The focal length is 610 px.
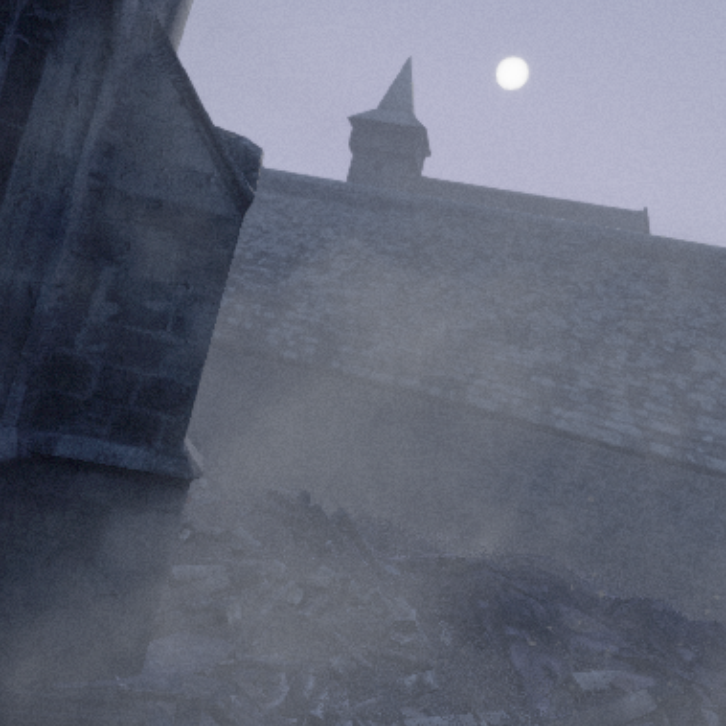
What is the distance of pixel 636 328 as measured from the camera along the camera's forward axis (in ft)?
53.9

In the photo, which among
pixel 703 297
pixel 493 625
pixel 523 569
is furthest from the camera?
pixel 703 297

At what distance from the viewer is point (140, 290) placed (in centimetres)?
539

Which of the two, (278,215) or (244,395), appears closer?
(244,395)

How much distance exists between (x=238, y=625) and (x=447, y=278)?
1210cm

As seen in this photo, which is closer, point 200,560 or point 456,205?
point 200,560

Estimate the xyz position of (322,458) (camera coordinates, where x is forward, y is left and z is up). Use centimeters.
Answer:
(1515, 98, -214)

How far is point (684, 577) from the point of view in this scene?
13740 millimetres

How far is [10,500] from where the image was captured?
5.13m

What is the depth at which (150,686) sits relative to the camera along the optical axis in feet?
18.9

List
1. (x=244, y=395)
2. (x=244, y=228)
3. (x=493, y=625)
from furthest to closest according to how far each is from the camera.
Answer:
(x=244, y=228), (x=244, y=395), (x=493, y=625)

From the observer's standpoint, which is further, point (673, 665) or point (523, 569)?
point (523, 569)

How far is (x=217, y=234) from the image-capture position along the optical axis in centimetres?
551

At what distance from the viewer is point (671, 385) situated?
49.3 ft

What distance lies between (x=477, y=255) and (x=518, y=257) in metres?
1.22

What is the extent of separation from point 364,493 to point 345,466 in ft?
2.44

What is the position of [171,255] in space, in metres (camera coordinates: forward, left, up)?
(5.43, 1.75, 1.00)

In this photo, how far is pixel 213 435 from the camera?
1566 centimetres

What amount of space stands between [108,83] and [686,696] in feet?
29.4

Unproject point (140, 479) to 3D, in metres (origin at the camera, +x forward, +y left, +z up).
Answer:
(5.49, 1.94, -0.96)

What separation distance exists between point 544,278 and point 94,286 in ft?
48.6

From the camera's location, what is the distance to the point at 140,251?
536cm

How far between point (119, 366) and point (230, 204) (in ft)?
5.79
